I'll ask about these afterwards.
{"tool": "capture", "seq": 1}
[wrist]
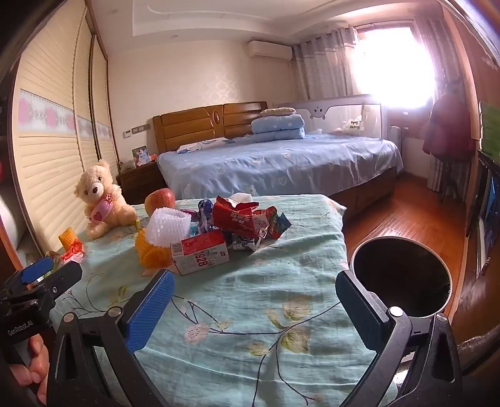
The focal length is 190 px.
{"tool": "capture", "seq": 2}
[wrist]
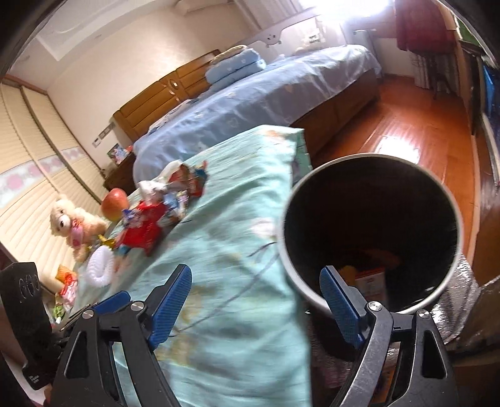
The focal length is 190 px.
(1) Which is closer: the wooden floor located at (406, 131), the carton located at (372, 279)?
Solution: The carton
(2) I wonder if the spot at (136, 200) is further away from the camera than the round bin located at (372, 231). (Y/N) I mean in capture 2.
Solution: Y
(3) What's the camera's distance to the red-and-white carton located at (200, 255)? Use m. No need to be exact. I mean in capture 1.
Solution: 0.3 metres
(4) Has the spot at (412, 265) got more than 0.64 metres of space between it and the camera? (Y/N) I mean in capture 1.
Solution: N
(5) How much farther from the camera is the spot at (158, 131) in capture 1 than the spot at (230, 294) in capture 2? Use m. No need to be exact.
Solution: 2.0 metres
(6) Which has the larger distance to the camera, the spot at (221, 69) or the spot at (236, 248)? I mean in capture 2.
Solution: The spot at (221, 69)
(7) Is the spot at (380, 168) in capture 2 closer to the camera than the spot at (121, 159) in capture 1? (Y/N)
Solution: Y
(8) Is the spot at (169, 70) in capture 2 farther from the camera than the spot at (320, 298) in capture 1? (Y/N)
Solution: Y
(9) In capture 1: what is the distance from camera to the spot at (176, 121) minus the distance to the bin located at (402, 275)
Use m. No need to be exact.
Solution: 1.9 metres
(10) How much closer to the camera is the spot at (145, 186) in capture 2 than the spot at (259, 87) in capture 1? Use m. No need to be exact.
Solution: 2.4 metres
